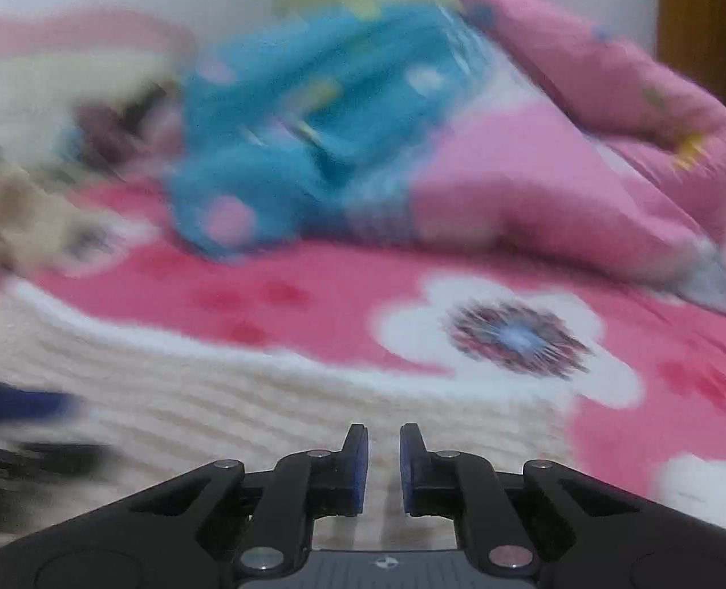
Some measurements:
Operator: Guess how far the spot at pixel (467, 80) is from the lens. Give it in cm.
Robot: Somewhere near 60.5 cm.
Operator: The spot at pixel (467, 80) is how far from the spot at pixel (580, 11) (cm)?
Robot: Approximately 189.7 cm.
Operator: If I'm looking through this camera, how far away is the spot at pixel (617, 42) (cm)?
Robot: Roughly 53.8 cm from the viewpoint.
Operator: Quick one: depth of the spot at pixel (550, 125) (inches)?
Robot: It's 21.9 in away.
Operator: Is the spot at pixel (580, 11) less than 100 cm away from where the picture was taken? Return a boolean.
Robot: false
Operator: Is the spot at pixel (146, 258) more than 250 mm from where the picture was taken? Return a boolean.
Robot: true
